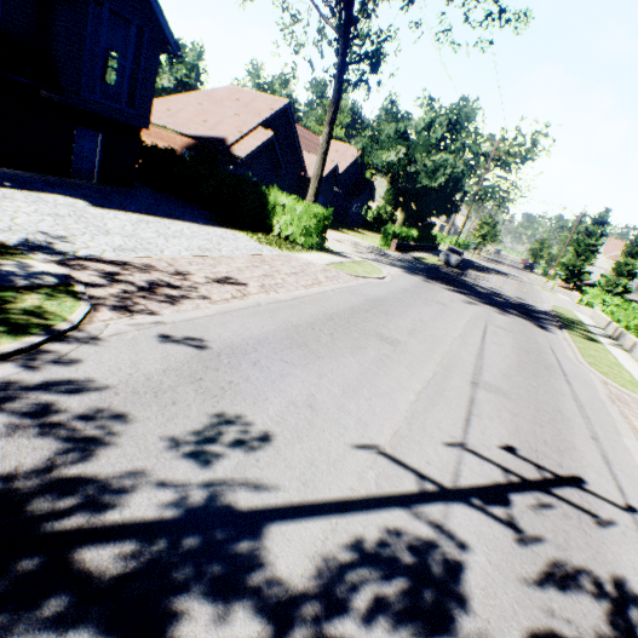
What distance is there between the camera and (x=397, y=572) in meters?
3.77

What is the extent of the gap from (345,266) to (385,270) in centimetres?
396

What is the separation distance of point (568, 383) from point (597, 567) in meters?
8.21

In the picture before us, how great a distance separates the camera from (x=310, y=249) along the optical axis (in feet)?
64.3

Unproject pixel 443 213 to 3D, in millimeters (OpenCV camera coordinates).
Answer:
(12831, -10789, 39142)

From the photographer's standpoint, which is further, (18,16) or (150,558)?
(18,16)

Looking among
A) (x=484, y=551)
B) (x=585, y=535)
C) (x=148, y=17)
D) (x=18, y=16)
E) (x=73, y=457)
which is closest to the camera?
(x=73, y=457)

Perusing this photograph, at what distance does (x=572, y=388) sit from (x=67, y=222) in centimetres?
1554

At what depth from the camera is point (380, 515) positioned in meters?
4.40

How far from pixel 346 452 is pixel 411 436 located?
1.39 meters

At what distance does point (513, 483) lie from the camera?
18.8 feet

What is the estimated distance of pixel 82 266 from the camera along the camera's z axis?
860 centimetres

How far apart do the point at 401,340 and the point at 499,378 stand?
2.74m

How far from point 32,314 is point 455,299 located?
17362 mm

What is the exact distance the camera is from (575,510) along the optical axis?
5560 mm

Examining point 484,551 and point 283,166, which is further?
point 283,166

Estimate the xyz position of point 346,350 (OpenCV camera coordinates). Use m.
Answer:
(0.64, 0.70, 8.69)

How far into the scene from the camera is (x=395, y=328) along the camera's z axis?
1141 centimetres

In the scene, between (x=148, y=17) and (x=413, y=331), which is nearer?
(x=413, y=331)

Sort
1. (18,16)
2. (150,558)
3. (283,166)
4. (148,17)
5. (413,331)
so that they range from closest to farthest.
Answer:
(150,558), (413,331), (18,16), (148,17), (283,166)

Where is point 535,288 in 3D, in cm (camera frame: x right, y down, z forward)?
(2362, -331, 4116)

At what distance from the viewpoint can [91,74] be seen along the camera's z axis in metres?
20.5

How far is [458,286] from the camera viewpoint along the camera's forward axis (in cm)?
2414
